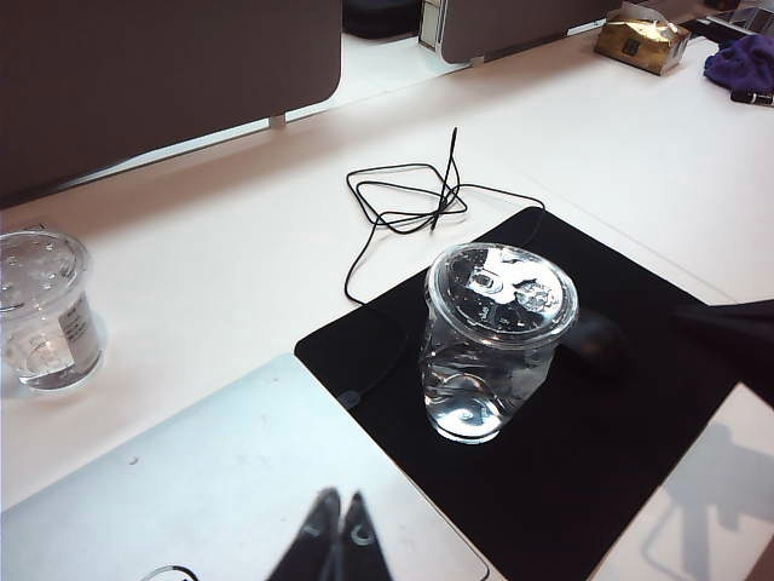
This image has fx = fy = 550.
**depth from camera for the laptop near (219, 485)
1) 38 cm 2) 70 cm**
1)

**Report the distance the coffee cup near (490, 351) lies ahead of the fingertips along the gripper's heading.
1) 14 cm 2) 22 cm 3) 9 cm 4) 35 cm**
2)

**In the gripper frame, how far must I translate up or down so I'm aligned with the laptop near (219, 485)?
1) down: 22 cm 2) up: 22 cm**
1)

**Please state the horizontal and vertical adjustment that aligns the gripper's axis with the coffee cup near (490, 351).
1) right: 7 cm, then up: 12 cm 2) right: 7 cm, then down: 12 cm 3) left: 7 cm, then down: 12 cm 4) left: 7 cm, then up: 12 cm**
2)

